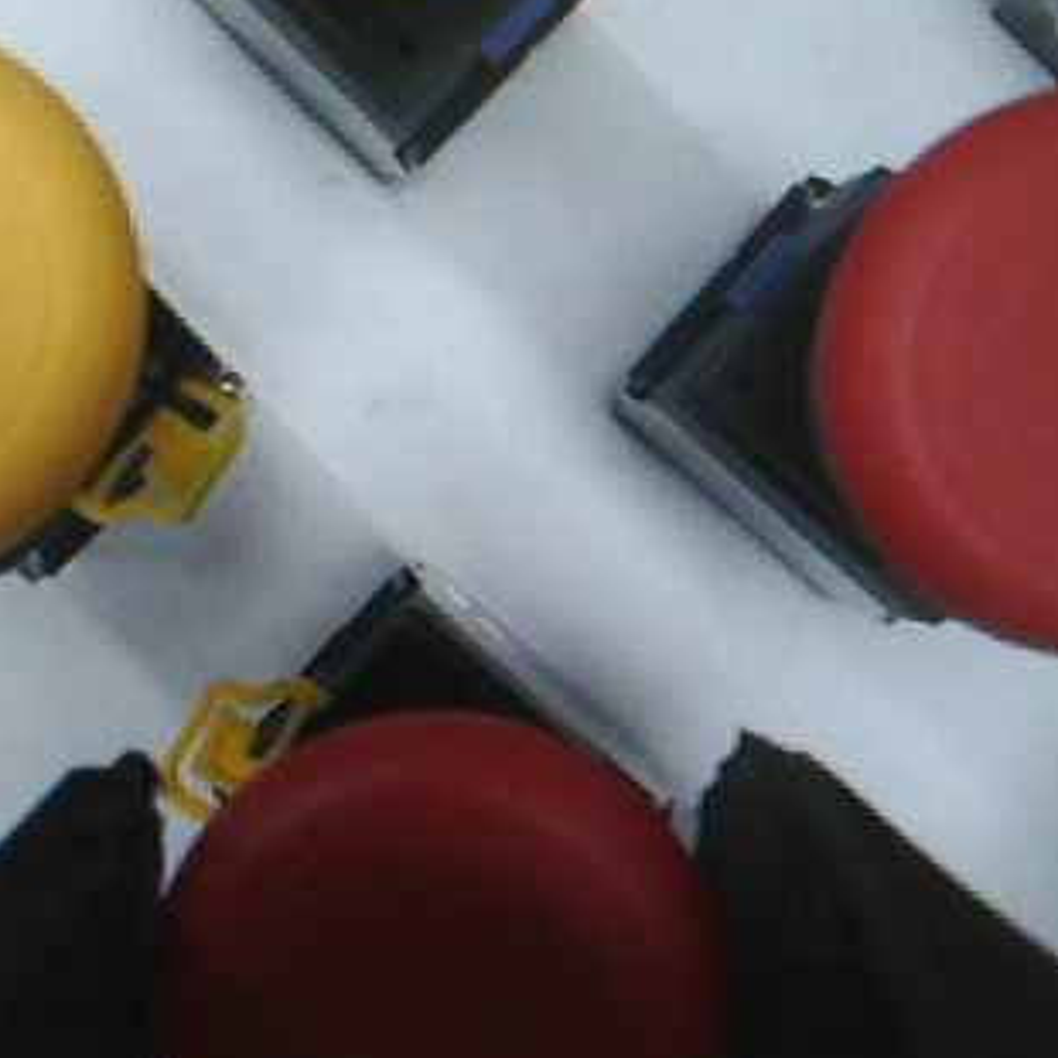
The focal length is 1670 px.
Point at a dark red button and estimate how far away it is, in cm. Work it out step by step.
Position in the image: (435, 991)
Edge pixels: (155, 1003), (721, 1003)
Span in pixels = 721 - 155 = 566 px
Real span ≈ 3.8 cm
Depth = focal length · real span / span in pixels = 1670 · 3.8 / 566 = 11.2 cm
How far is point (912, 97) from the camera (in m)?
0.186
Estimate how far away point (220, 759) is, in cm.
17.0
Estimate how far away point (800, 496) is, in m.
0.150
